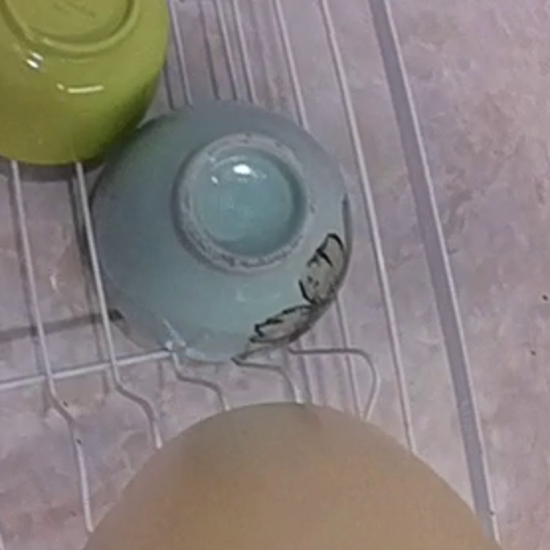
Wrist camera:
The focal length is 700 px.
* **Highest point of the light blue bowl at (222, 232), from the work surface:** 10.7 centimetres
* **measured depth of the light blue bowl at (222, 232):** 25.9 centimetres
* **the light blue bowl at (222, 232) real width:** 10.7 centimetres
